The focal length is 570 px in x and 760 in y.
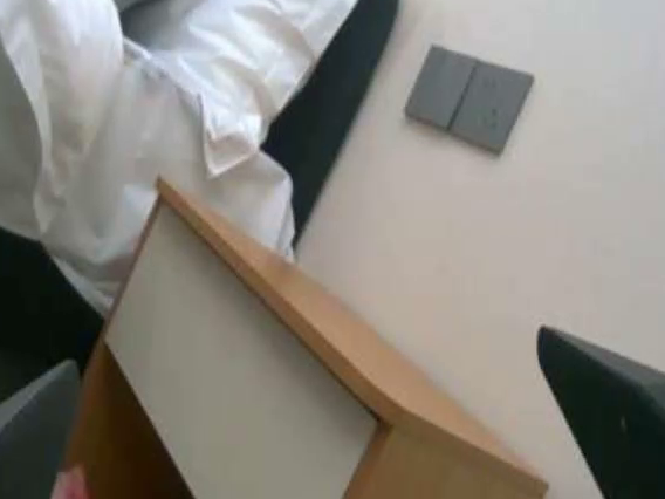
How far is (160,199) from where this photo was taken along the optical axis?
2.143 ft

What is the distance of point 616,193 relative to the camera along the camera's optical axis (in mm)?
690

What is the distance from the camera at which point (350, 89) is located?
96.6 centimetres

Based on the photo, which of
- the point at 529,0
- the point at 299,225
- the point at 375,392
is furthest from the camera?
the point at 299,225

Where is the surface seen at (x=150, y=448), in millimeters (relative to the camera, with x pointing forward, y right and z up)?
(748, -250, -204)

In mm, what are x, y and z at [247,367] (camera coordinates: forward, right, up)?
(498, -76, -78)

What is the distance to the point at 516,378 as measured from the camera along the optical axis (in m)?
0.70

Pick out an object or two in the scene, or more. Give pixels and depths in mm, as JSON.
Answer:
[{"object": "table", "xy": [289, 397], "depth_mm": 460}]

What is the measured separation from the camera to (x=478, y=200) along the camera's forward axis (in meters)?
0.80

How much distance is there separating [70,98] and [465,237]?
511 mm

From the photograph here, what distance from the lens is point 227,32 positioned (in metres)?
0.84

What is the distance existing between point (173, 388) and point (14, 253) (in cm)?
25.9

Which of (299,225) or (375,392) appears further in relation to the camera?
(299,225)

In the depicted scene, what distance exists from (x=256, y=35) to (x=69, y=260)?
0.37 metres

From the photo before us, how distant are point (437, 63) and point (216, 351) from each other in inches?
21.09

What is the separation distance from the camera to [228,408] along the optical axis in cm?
50.1

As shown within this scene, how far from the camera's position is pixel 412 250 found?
0.84 meters

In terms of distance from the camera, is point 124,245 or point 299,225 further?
point 299,225
